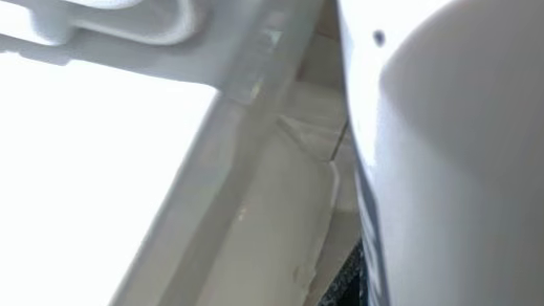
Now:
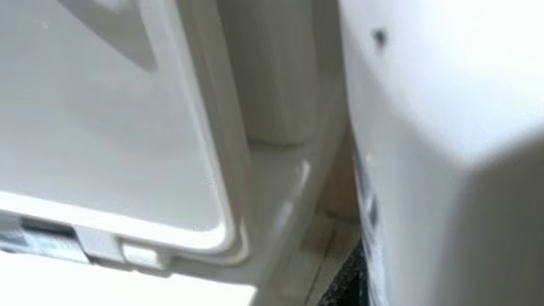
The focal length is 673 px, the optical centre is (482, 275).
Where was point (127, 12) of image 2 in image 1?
out of view
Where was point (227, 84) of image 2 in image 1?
out of view
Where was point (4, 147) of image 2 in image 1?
out of view
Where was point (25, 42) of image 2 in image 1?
out of view
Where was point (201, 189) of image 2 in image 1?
out of view
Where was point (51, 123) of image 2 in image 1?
out of view
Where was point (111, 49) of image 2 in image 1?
out of view
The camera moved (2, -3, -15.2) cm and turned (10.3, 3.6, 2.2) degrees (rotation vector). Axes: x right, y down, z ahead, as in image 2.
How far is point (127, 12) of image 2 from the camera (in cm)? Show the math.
Same point in image 1: out of view, so can't triangulate
Estimated depth ~ 24.4 cm
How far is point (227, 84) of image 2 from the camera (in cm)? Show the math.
Same point in image 1: out of view, so can't triangulate
Estimated depth ~ 28.6 cm
